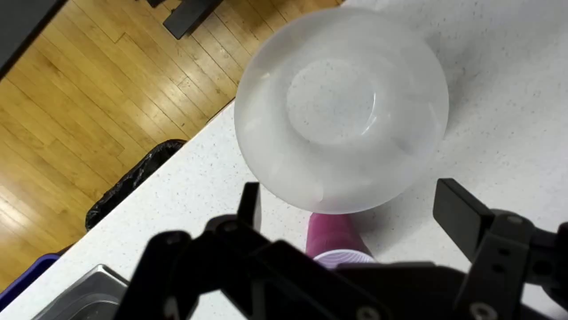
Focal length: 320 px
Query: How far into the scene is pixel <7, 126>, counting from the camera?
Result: I'd say 129.2 centimetres.
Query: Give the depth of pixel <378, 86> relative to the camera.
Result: Roughly 37.2 centimetres.
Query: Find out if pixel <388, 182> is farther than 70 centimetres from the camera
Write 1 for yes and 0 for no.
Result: 0
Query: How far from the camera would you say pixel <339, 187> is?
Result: 36.3 centimetres, roughly.
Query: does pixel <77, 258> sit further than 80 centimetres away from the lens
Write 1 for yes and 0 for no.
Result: 0
